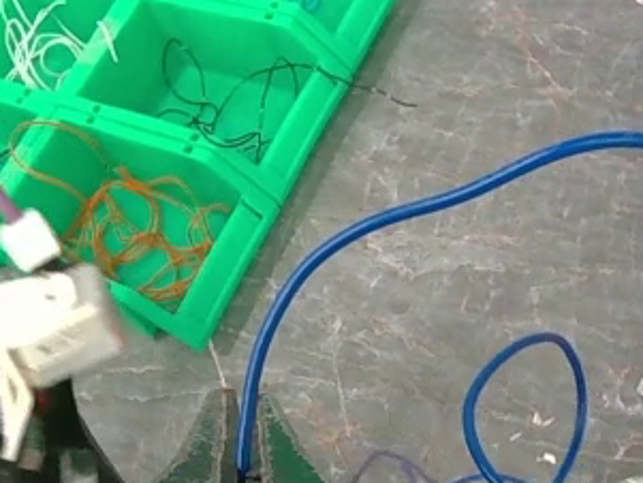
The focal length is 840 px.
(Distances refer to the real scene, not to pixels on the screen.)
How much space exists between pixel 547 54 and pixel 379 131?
137 millimetres

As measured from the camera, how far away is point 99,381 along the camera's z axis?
0.590 m

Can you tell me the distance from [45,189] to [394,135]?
26.4 centimetres

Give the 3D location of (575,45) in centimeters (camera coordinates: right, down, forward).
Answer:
(18.7, -14.4, 64.9)

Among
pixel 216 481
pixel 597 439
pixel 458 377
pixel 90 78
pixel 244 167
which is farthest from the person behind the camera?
pixel 90 78

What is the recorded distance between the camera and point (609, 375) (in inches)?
20.52

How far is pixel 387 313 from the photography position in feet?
1.875

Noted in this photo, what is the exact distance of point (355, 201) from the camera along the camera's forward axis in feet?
2.035

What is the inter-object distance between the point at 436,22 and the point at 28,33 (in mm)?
355

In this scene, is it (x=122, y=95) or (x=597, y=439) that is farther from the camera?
(x=122, y=95)

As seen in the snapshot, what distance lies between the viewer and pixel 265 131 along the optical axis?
0.662 m

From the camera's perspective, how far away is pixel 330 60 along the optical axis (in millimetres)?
630

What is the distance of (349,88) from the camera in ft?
2.210

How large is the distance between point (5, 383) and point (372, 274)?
320 millimetres

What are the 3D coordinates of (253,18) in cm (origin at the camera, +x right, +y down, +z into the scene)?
(-5.1, -16.2, 62.2)

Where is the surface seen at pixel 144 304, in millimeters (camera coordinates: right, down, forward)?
(-117, 41, 540)

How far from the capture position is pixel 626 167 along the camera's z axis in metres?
0.590

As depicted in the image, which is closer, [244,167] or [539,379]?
[539,379]

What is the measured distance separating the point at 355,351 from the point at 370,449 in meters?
0.069

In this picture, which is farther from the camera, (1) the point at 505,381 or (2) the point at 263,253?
(2) the point at 263,253

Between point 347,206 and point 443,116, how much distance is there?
0.101 metres

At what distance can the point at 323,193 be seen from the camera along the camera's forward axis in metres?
0.631

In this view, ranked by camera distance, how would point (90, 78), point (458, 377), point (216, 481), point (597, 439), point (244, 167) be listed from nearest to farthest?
1. point (216, 481)
2. point (597, 439)
3. point (458, 377)
4. point (244, 167)
5. point (90, 78)
